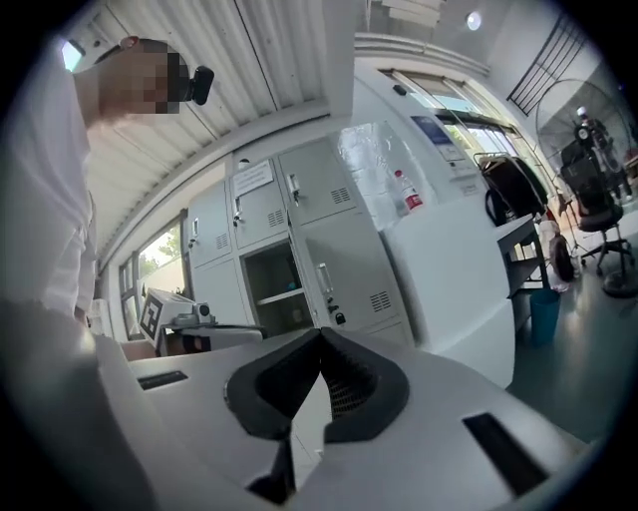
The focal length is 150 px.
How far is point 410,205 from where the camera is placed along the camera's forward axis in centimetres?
57.2

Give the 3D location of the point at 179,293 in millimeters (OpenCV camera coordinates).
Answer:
(-1774, 482, 1492)

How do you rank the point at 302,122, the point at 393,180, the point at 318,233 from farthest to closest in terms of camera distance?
the point at 302,122
the point at 393,180
the point at 318,233

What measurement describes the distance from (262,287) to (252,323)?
21.0cm

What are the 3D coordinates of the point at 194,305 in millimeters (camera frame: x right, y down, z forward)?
(-198, 79, 195)

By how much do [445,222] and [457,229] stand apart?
62mm

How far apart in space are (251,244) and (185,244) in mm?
1657

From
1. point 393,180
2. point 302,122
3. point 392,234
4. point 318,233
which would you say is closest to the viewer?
point 392,234

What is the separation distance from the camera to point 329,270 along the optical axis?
1.835 ft

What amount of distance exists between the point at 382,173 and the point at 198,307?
89.1 centimetres

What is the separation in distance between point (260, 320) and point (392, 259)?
60.9cm

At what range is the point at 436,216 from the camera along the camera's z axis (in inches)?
19.07

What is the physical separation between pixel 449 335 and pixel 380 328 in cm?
26.5

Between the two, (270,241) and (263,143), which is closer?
(270,241)

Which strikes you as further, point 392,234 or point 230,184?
point 230,184

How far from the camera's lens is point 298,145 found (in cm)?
68.0

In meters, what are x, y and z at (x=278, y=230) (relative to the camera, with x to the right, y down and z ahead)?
(-0.171, -0.109, 0.617)

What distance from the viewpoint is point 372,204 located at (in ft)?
2.374

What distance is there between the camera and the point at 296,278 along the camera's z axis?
78.1 cm

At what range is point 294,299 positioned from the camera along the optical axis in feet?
2.962

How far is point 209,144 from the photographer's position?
125.1 cm

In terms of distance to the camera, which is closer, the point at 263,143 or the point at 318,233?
the point at 318,233

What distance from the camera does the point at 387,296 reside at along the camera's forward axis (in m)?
0.519
